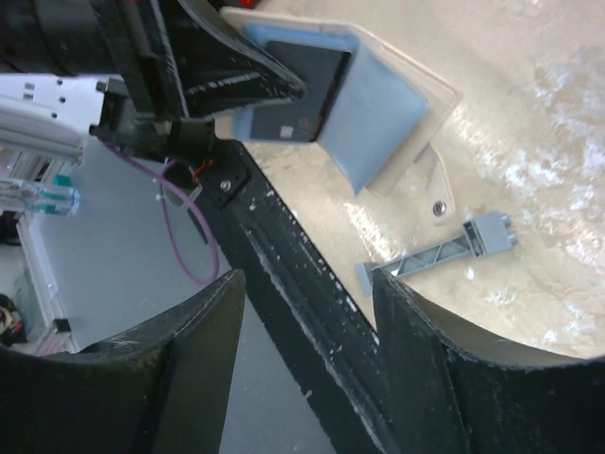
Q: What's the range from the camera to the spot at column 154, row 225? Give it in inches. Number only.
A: 22.5
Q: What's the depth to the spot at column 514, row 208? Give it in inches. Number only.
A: 12.4
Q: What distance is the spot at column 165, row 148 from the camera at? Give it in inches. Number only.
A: 17.2
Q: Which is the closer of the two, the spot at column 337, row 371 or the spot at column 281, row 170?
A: spot at column 337, row 371
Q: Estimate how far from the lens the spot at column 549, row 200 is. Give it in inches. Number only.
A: 11.8
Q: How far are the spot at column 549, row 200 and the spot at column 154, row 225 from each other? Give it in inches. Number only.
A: 20.2
